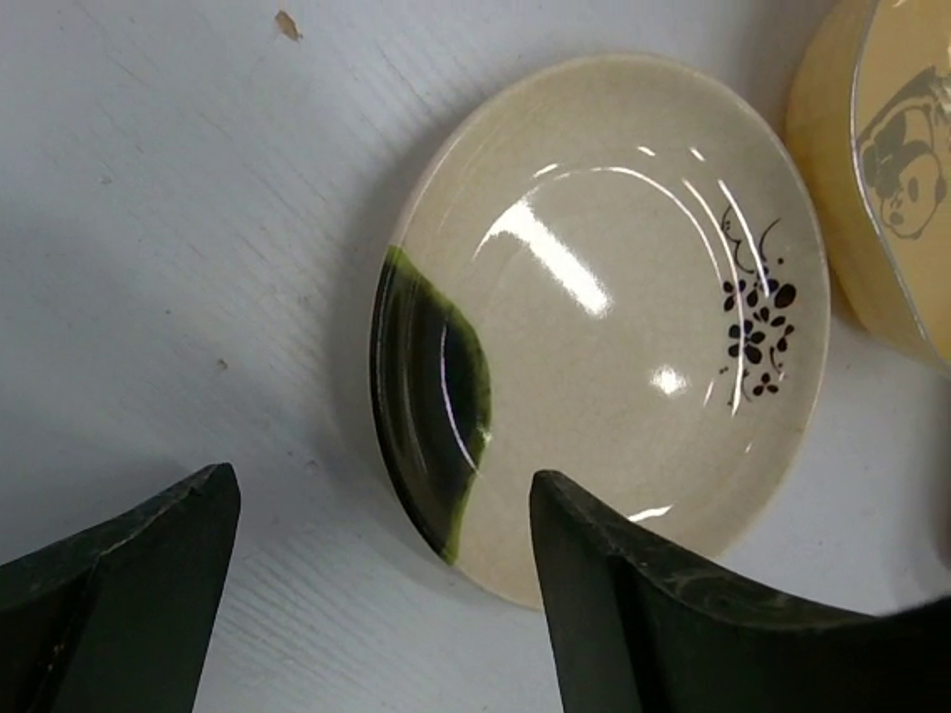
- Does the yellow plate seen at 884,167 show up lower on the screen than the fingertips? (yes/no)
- No.
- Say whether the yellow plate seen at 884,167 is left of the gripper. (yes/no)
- no
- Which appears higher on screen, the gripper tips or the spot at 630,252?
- The spot at 630,252 is higher in the photo.
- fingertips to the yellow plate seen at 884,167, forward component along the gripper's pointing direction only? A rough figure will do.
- 5 in more.
